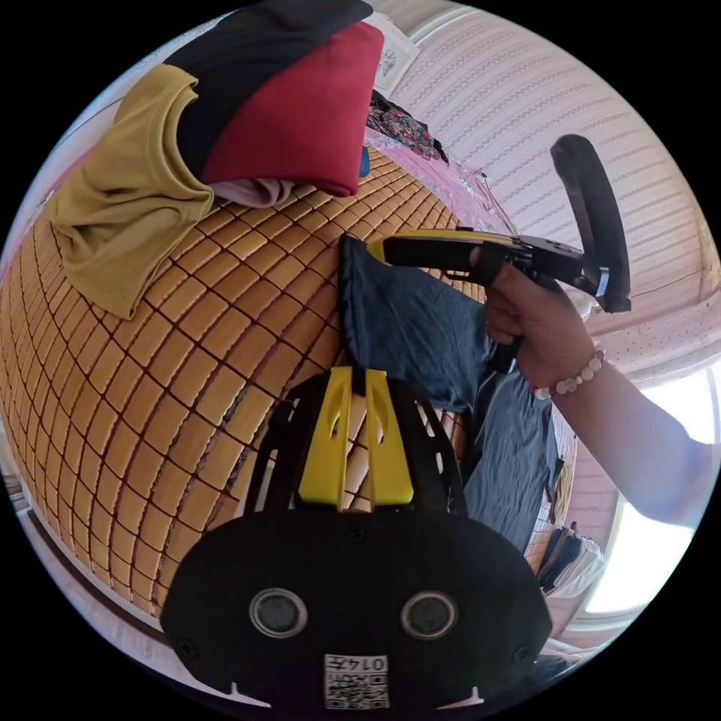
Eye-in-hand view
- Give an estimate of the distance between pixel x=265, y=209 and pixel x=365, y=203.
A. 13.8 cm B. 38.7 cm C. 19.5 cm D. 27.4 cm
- A
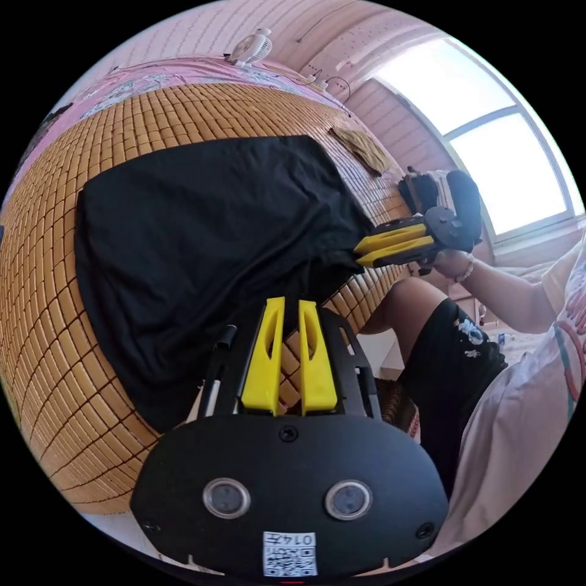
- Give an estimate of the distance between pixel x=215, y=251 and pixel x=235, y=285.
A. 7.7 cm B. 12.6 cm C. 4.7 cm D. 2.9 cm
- C
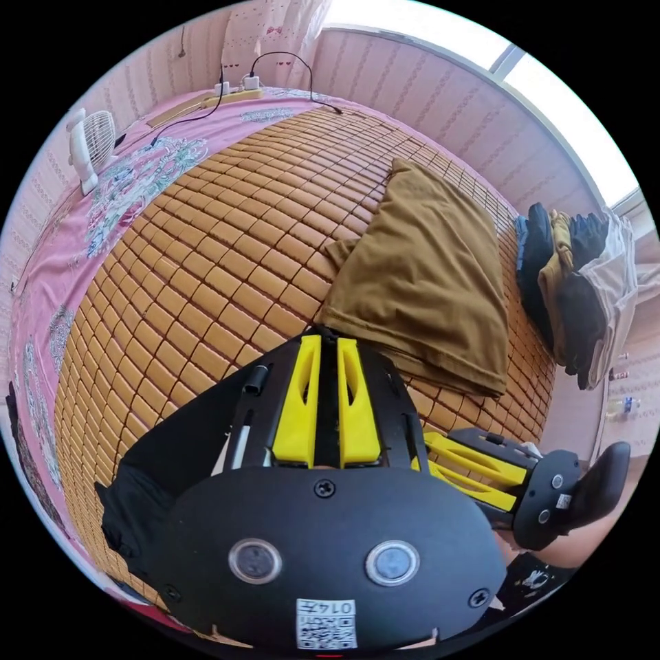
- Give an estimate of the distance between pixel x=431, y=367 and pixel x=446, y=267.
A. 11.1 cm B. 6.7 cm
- A
